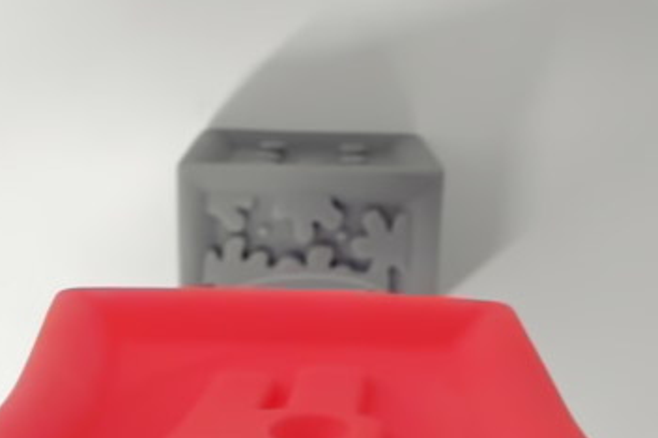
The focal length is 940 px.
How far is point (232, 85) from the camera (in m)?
0.24
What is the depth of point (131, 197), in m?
0.25
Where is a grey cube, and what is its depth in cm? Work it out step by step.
Location: (279, 208)
Edge pixels: (180, 204), (440, 215)
Size in pixels = sqrt((440 - 180)^2 + (215 - 204)^2) = 260 px
Real size ≈ 5.4 cm
Distance = focal length * real size / size in pixels = 940 * 5.4 / 260 = 19.5 cm
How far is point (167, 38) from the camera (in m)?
0.24
